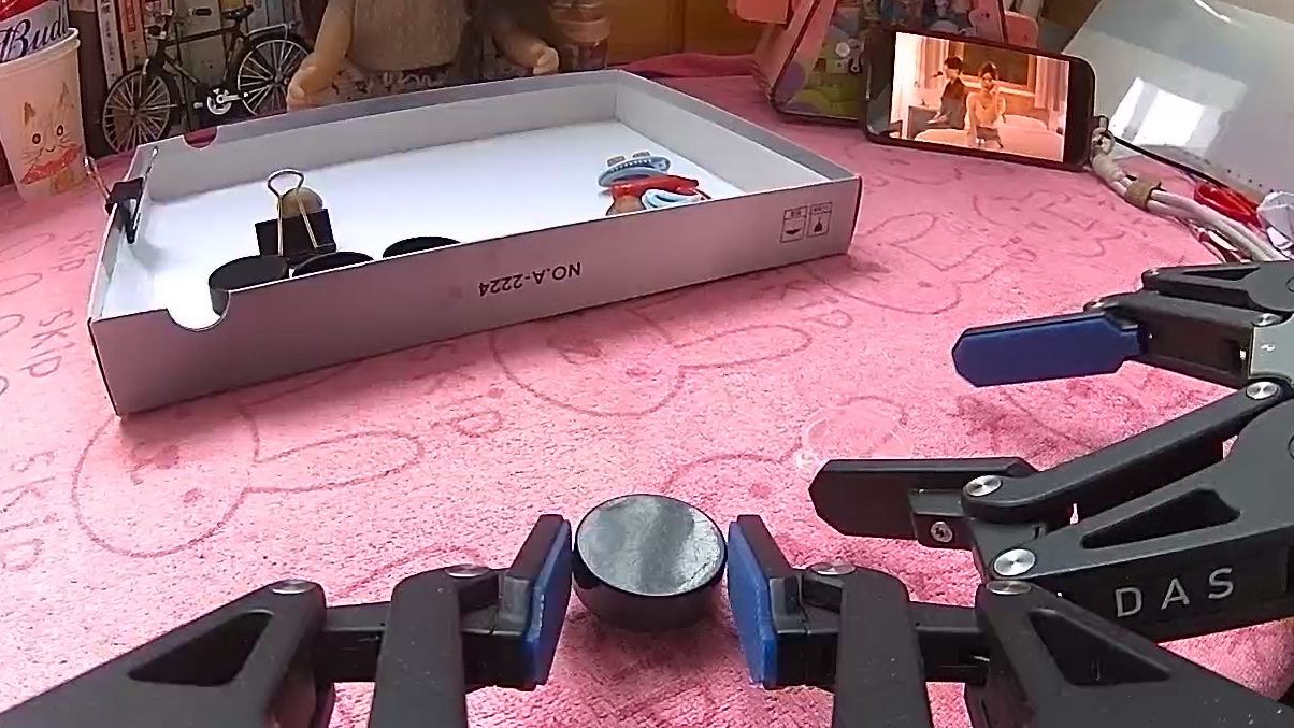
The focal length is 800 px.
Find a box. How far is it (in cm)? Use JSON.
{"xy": [488, 298], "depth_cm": 26.7}
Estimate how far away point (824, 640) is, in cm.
10.2
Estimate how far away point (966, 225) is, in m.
0.388
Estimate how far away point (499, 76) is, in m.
0.508
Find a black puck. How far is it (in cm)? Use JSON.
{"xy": [650, 561], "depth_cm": 15.8}
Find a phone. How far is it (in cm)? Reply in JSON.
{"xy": [982, 93], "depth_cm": 49.1}
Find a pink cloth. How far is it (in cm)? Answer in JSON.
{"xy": [554, 416], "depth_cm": 23.6}
